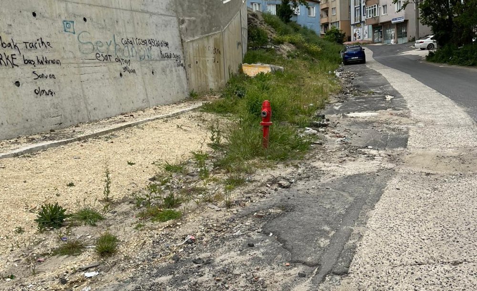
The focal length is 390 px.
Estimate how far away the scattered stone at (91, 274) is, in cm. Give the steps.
Opposite edges: (84, 275), (99, 273)
True span ~ 13.2 cm
Span in the image = sqrt((99 - 84)**2 + (275 - 273)**2) = 15 px
Depth = focal length * true span / span in the image = 390 * 13.2 / 15 = 343.2 cm
